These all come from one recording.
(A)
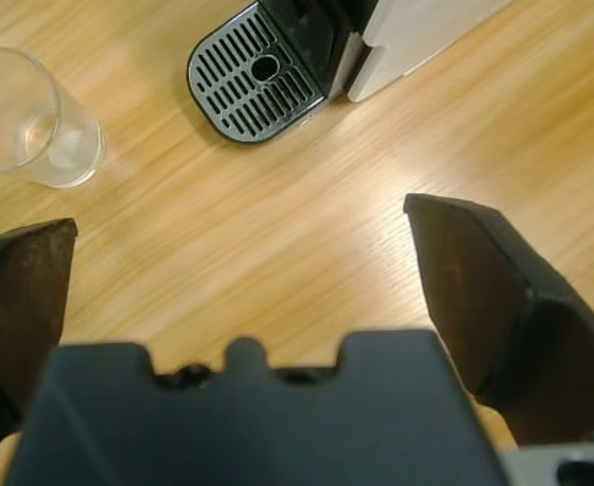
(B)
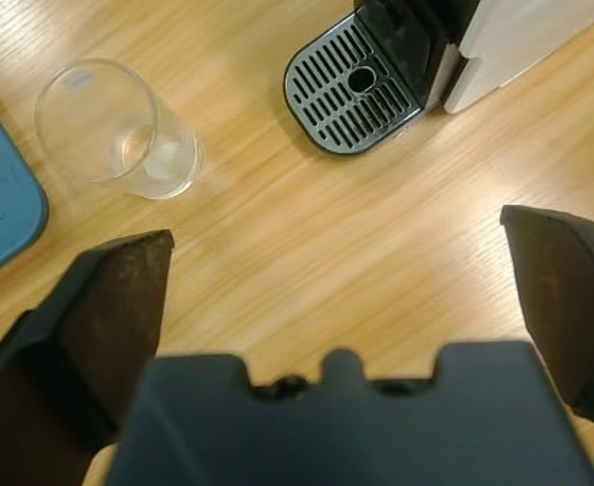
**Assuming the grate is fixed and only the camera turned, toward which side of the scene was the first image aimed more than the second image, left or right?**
right

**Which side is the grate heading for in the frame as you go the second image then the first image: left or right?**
left

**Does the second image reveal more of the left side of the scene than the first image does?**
yes

